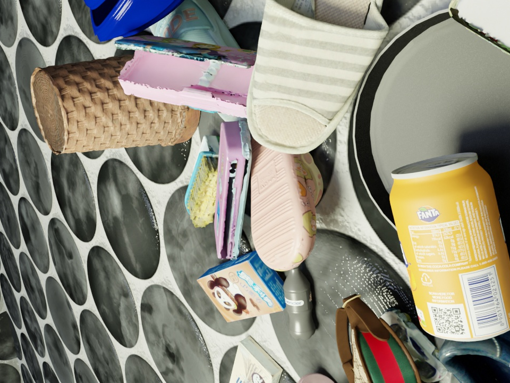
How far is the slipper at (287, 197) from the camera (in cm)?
58.7
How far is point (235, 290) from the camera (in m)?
0.717
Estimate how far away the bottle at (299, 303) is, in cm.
65.5
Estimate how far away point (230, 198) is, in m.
0.642
